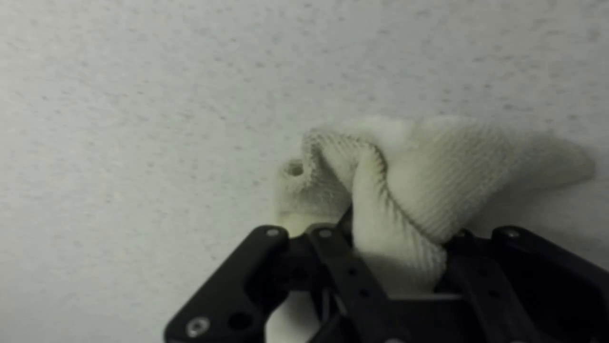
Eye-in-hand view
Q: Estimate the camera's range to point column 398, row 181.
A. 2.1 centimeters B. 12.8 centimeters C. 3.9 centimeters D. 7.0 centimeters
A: B. 12.8 centimeters
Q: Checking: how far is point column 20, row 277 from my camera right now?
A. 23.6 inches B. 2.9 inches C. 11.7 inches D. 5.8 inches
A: C. 11.7 inches
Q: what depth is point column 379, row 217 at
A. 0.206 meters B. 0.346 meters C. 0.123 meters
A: C. 0.123 meters
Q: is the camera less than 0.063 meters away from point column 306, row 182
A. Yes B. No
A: B. No
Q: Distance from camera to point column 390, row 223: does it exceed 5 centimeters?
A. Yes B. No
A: A. Yes
